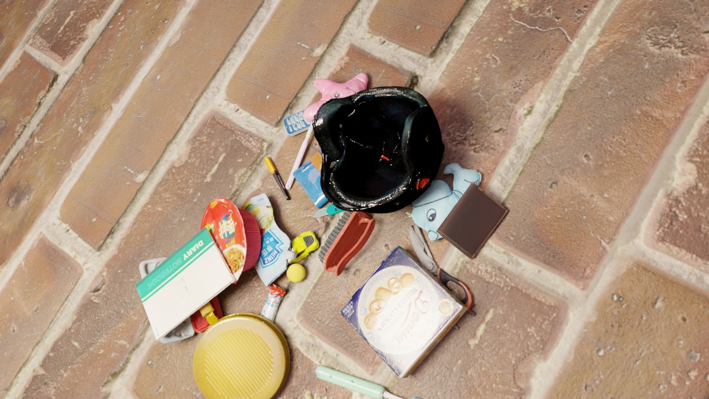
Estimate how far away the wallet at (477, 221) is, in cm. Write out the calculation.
Edges: (490, 196), (453, 245)
Physical span ≈ 12.0 cm
Apparent span = √((490 − 453)² + (245 − 196)²) = 61 px
Focal length ≈ 510 px
Depth = focal length × physical span ÷ apparent span = 510 × 12.0 ÷ 61 = 100.3 cm
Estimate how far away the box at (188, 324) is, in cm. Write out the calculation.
Edges: (162, 257), (186, 339)
Physical span ≈ 19.5 cm
Apparent span = √((186 − 162)² + (339 − 257)²) = 85 px
Depth = focal length × physical span ÷ apparent span = 510 × 19.5 ÷ 85 = 117.0 cm
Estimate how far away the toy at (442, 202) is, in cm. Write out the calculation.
Edges: (476, 170), (428, 239)
Physical span ≈ 17.1 cm
Apparent span = √((476 − 428)² + (239 − 170)²) = 84 px
Depth = focal length × physical span ÷ apparent span = 510 × 17.1 ÷ 84 = 103.8 cm
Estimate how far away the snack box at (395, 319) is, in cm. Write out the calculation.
Edges: (436, 278), (371, 347)
Physical span ≈ 18.5 cm
Apparent span = √((436 − 371)² + (347 − 278)²) = 95 px
Depth = focal length × physical span ÷ apparent span = 510 × 18.5 ÷ 95 = 99.3 cm
